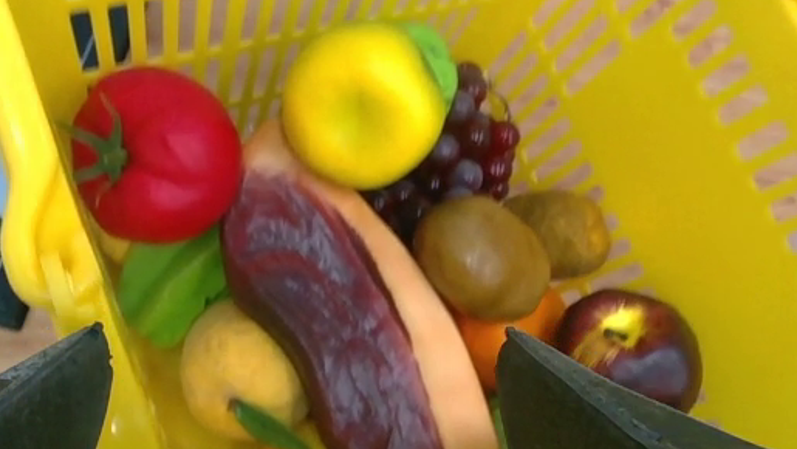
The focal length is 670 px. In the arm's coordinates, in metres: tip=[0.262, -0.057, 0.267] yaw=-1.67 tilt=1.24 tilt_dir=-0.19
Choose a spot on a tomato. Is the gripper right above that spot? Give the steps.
Tomato: at (158, 146)
Spot straight below the gripper: (197, 433)
Error right in the picture ≈ -0.035 m
Error up in the picture ≈ 0.109 m
Picture right, in the arm's axes = (cos(yaw), sin(yaw)) = (cos(-1.67), sin(-1.67)) = (-0.099, -0.995)
Picture up, in the arm's axes = (-sin(yaw), cos(yaw)) = (0.995, -0.099)
Move = error right × picture right + error up × picture up = -0.035 × (-0.099, -0.995) + 0.109 × (0.995, -0.099) = (0.112, 0.024) m
New position = tip + move = (0.262, -0.057) + (0.112, 0.024) = (0.374, -0.033) m
Distance to move = √(0.112² + 0.024²) = 0.115 m
Lined up (within 0.02 m)? 0.115 ≥ 0.02, so no
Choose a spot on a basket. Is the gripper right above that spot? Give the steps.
Basket: at (664, 37)
Spot straight below the gripper: (197, 433)
Error right in the picture ≈ 0.195 m
Error up in the picture ≈ 0.176 m
Picture right, in the arm's axes = (cos(yaw), sin(yaw)) = (cos(-1.67), sin(-1.67)) = (-0.099, -0.995)
Picture up, in the arm's axes = (-sin(yaw), cos(yaw)) = (0.995, -0.099)
Move = error right × picture right + error up × picture up = 0.195 × (-0.099, -0.995) + 0.176 × (0.995, -0.099) = (0.156, -0.211) m
New position = tip + move = (0.262, -0.057) + (0.156, -0.211) = (0.418, -0.268) m
Distance to move = √(0.156² + (-0.211)²) = 0.262 m
Lined up (within 0.02 m)? 0.262 ≥ 0.02, so no
